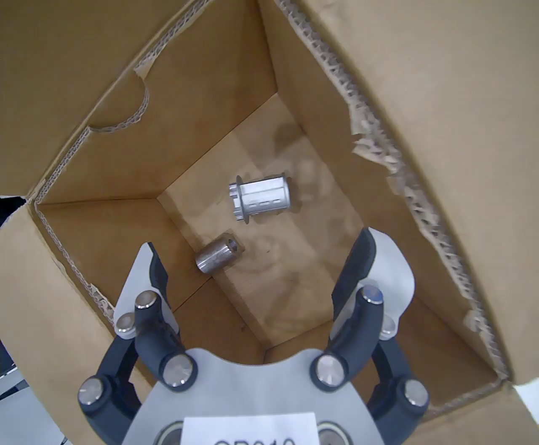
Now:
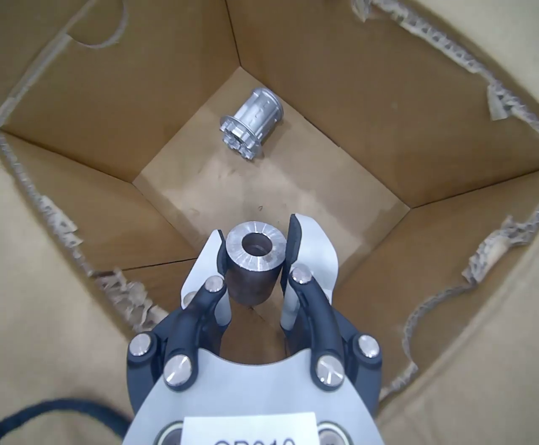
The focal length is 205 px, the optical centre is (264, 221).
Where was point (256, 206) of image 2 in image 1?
[264, 248]
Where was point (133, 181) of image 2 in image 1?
[157, 197]
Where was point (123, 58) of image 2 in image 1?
[148, 131]
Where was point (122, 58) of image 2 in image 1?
[147, 131]
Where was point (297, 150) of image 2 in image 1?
[317, 207]
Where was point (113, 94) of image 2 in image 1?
[139, 157]
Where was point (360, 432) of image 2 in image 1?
on the gripper
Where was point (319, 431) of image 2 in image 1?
on the gripper
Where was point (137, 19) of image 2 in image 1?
[162, 96]
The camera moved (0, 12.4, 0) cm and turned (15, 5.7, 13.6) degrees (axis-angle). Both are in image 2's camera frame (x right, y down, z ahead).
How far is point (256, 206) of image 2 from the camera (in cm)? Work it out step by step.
Same point in image 1: (264, 248)
Lens distortion: small
Without the rotation = (264, 248) rotated by (-15, -5.7, -13.6) degrees = (256, 307)
Disparity in y = 307 − 206 = 101 px
Pixels from centre = 307 − 221 = 86 px
Depth = (focal length × move down − pixels from centre × move ahead) / disparity = (205 × 12.4 − 86 × 0) / 101 = (2542 − 0) / 101 = 2542 / 101 = 25.2 cm
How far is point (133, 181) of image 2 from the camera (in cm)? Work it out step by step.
Same point in image 1: (157, 197)
Lens distortion: small
Without the rotation = (157, 197) rotated by (-15, -5.7, -13.6) degrees = (131, 281)
Disparity in y = 281 − 181 = 100 px
Pixels from centre = 281 − 221 = 60 px
Depth = (focal length × move down − pixels from centre × move ahead) / disparity = (205 × 12.4 − 60 × 0) / 100 = (2542 − 0) / 100 = 2542 / 100 = 25.4 cm
